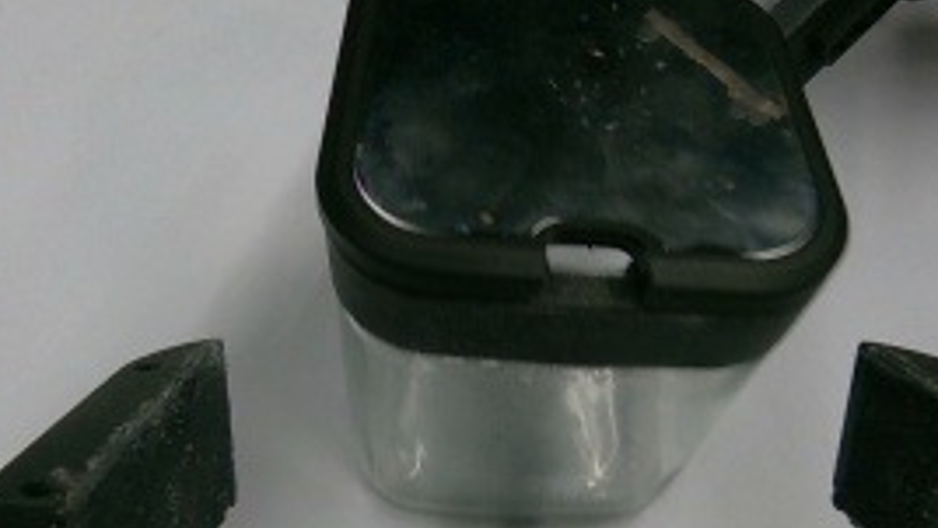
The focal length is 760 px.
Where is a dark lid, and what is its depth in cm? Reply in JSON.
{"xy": [568, 110], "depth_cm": 11.5}
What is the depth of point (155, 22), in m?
0.257
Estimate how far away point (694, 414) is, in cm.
12.9
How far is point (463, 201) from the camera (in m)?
0.104
